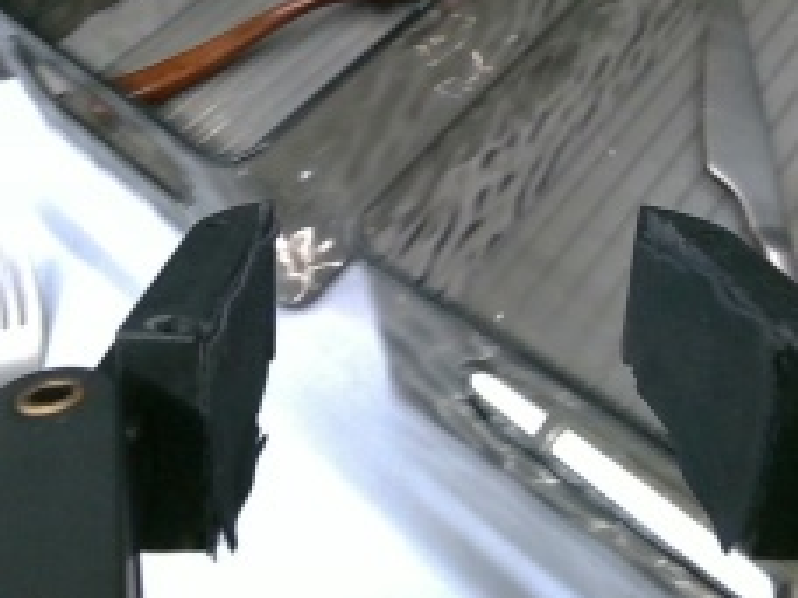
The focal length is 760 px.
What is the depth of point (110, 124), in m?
0.24
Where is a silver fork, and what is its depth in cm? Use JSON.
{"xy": [5, 299], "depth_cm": 25.5}
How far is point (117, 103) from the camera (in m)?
0.20
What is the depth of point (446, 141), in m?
0.18
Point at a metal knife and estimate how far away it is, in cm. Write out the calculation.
Pixel: (736, 124)
Endpoints: (705, 136), (767, 124)
Span in pixels = sqrt((767 - 705)^2 + (136 - 124)^2) = 63 px
Actual span ≈ 2.2 cm
Distance from the camera = focal length * actual span / span in pixels = 760 * 2.2 / 63 = 26.5 cm
